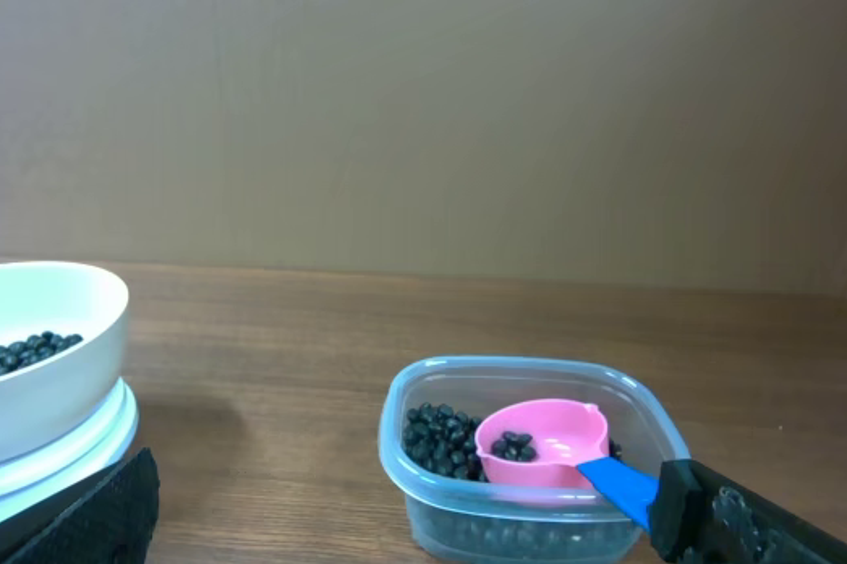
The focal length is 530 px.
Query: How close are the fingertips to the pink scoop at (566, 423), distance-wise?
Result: ~0.250 m
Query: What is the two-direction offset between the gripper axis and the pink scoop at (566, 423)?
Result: 0.092 m to the right, then 0.137 m down
